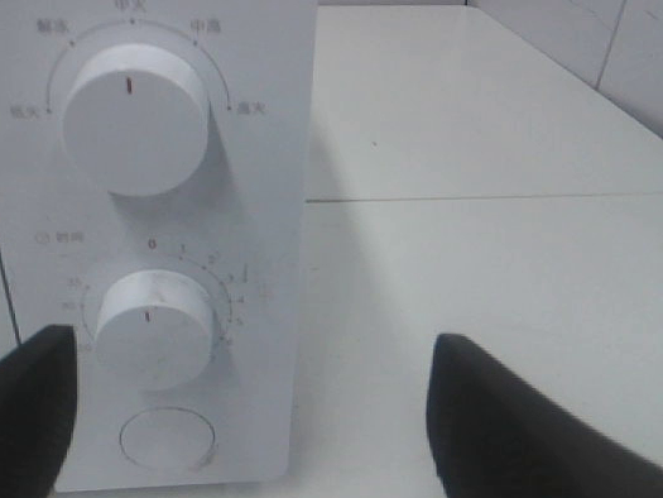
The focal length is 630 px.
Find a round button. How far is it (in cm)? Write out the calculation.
Pixel: (167, 437)
Opposite edges: (120, 439), (214, 439)
Span in pixels = 214 - 120 = 94 px
Real span ≈ 3.5 cm
Distance from the camera = focal length × real span / span in pixels = 630 × 3.5 / 94 = 23.5 cm
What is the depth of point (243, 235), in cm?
19.5
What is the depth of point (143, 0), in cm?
15.8
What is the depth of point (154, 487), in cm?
25.4
